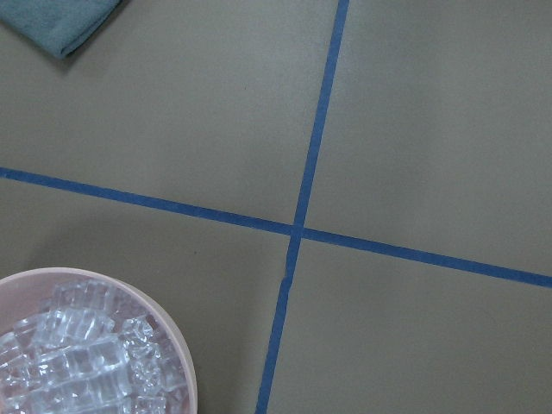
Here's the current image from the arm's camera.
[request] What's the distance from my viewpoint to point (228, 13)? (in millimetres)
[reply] ~397 millimetres
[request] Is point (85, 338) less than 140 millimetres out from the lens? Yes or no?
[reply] No
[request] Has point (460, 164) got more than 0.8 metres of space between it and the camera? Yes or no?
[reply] No
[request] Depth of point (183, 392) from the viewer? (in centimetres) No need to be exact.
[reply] ~31 centimetres
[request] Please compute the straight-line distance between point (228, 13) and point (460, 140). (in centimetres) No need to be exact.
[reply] ~26 centimetres
